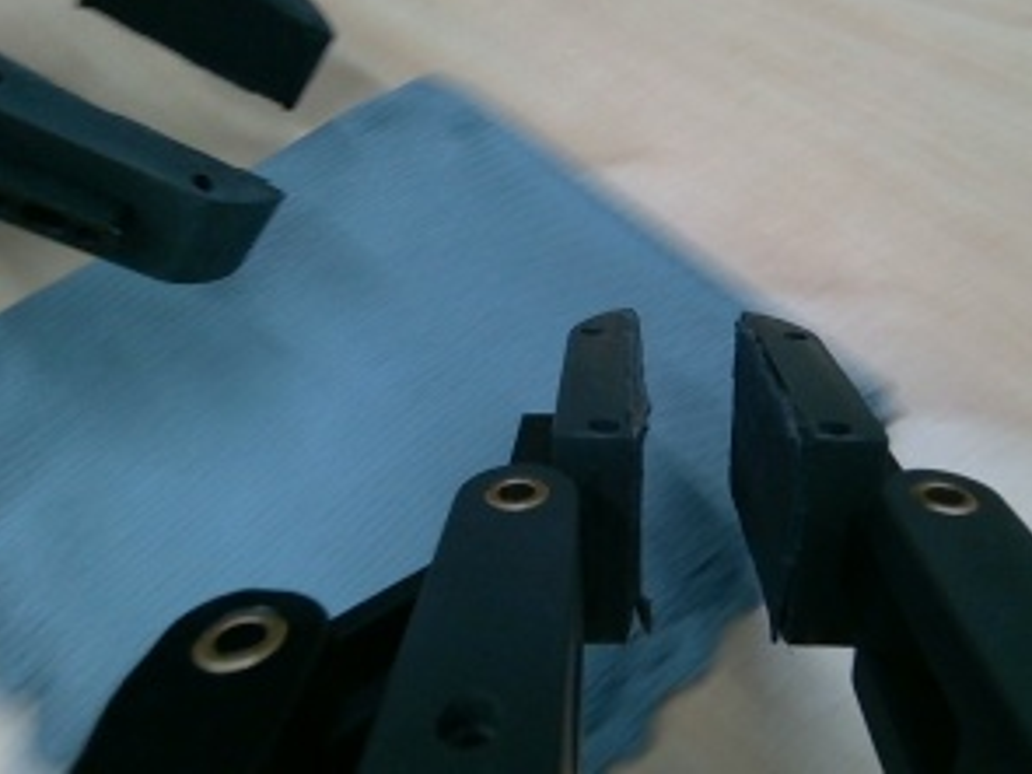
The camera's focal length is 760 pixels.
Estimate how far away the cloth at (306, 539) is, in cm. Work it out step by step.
Real size ≈ 12.8 cm
Endpoints: (30, 700), (729, 293)
Apparent size = √((729 − 30)² + (700 − 293)²) = 809 px
Distance from the camera = focal length × real size / apparent size = 760 × 12.8 / 809 = 12.0 cm
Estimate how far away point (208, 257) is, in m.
0.122
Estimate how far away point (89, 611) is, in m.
0.117
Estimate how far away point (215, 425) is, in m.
0.132
